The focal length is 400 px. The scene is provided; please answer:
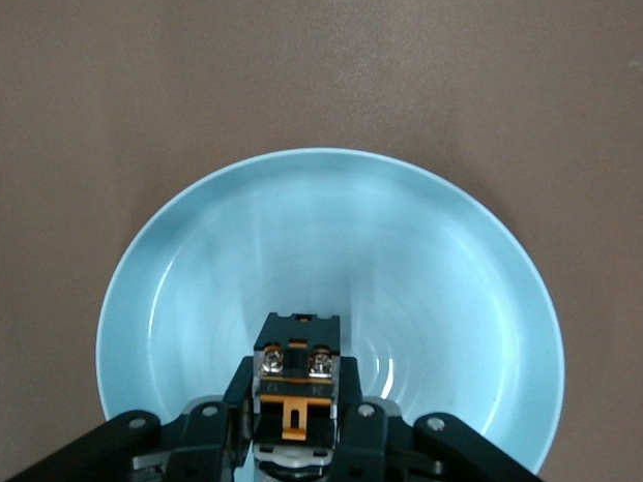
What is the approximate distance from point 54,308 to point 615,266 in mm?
245

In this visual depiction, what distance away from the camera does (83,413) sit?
0.191m

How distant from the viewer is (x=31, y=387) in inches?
7.48

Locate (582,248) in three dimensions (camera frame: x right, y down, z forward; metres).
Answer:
(0.107, 0.003, 0.164)

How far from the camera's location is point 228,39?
0.157 m

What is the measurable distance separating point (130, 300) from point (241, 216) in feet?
0.188

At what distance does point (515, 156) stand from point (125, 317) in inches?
6.74

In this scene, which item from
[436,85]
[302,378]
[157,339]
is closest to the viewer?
[302,378]

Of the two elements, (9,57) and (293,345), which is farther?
(9,57)

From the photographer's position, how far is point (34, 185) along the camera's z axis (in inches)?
6.79

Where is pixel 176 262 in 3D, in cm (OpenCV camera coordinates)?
(-6.1, 0.9, 16.9)

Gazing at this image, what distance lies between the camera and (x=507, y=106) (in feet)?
0.511

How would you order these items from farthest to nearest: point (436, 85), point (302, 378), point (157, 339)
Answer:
point (157, 339)
point (436, 85)
point (302, 378)

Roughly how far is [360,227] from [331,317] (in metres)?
0.038

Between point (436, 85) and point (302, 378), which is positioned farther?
point (436, 85)

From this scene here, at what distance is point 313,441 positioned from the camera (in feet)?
0.440

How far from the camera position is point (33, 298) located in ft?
0.596

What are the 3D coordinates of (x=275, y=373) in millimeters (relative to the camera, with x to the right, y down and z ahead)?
(-15, 45, 136)

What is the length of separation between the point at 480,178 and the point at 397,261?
4.7 cm

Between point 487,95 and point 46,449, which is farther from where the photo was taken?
point 46,449

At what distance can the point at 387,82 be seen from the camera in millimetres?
157

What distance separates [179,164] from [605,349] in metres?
0.198

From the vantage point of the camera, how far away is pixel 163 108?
0.164 meters
